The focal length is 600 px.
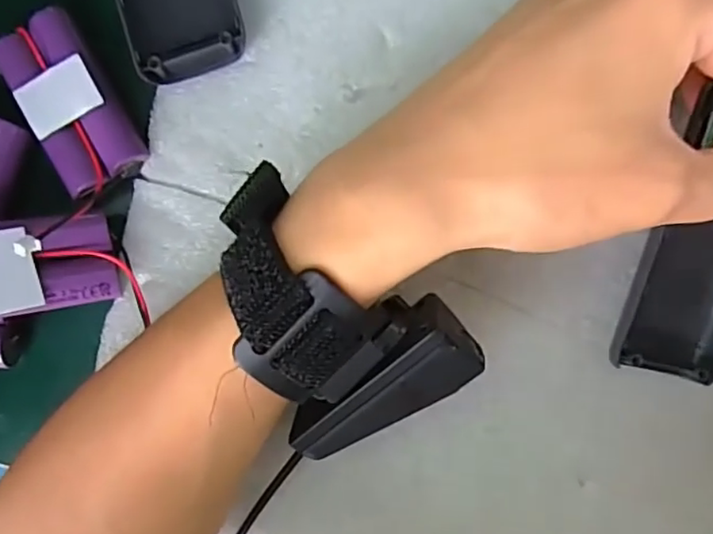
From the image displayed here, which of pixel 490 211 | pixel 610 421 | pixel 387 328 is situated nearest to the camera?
pixel 490 211

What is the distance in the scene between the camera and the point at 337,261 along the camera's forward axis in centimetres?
16.1

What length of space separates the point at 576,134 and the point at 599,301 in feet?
0.332

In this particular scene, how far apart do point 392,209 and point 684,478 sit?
0.170 meters

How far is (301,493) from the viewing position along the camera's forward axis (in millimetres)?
233

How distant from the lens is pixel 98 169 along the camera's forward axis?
23.9 centimetres

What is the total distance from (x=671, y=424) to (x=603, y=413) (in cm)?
2.5

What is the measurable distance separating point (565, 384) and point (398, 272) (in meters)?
0.111

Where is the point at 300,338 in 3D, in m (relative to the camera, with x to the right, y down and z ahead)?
(-0.015, 0.020, 0.162)

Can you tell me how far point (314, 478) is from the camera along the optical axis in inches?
9.17

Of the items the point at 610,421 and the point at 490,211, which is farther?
the point at 610,421

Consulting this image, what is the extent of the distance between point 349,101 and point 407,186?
9.7 centimetres

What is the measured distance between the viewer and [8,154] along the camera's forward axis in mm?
243

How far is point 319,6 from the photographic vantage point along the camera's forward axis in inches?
9.61

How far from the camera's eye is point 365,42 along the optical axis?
0.802ft

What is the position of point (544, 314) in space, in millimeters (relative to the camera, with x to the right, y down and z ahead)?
(73, 19, 239)

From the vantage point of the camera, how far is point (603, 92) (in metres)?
0.158

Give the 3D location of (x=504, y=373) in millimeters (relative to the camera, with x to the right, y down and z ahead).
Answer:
(58, 43, 237)

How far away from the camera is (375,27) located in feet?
0.802

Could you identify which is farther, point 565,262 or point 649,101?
point 565,262

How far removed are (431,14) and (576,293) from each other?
120mm

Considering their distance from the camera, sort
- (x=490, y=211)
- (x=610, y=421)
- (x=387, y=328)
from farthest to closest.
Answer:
(x=610, y=421) → (x=387, y=328) → (x=490, y=211)

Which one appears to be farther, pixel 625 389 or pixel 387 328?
pixel 625 389
